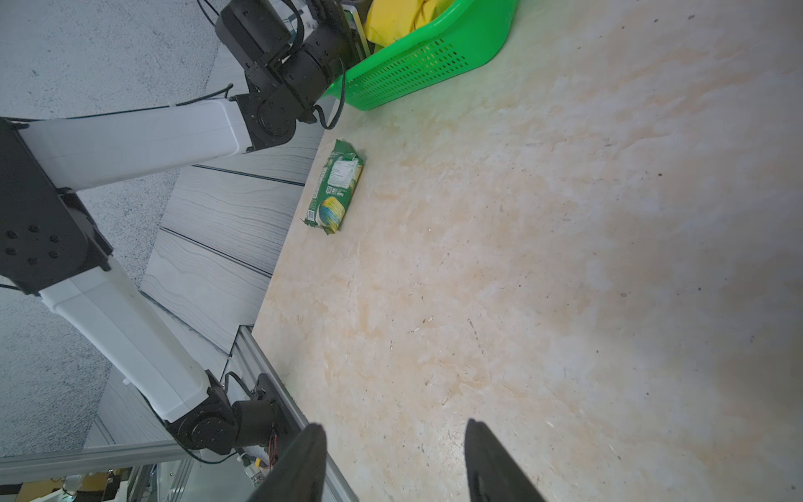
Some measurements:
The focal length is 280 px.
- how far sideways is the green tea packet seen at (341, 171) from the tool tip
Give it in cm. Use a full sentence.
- In the left-right direction, the green tea packet seen at (341, 171) is displaced from the claw by 10.3 centimeters to the left.
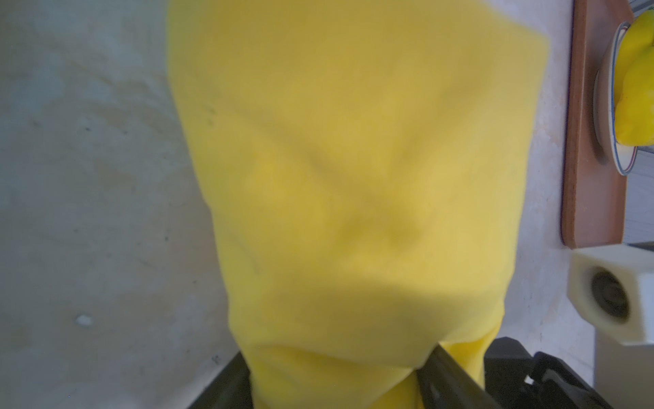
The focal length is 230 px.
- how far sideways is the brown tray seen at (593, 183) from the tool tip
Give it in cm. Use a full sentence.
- In the left-right direction, the brown tray seen at (593, 183) is displaced from the claw by 35.4 centimeters to the right.
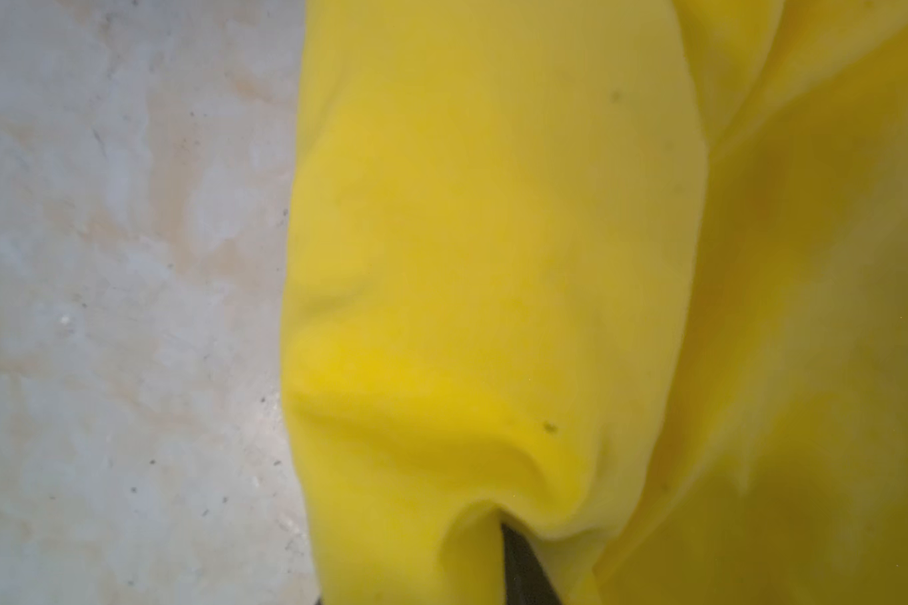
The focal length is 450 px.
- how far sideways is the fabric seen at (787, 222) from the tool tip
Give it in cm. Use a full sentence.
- In the left-right direction, the fabric seen at (787, 222) is displaced from the claw by 8.1 centimeters to the right.
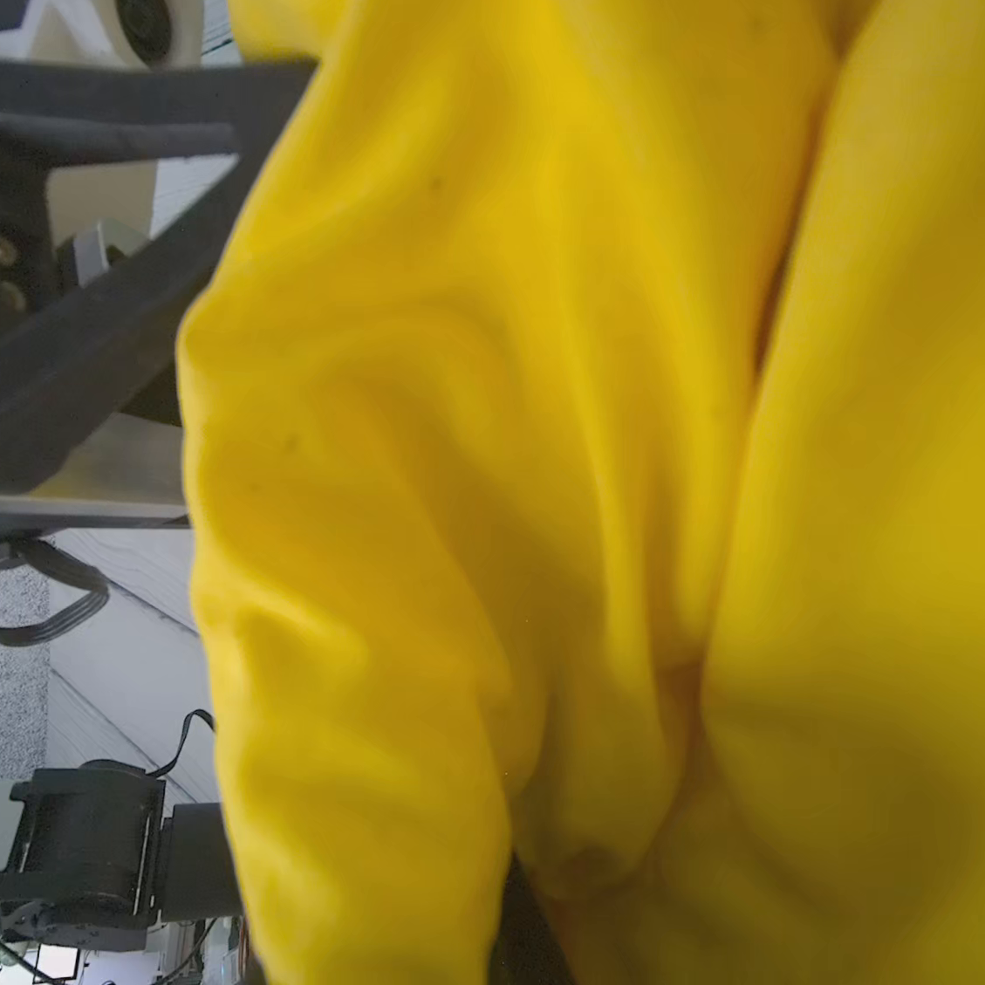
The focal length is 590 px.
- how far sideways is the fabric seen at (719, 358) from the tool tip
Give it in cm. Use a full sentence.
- In the left-right direction, the fabric seen at (719, 358) is displaced from the claw by 2.4 centimeters to the right.
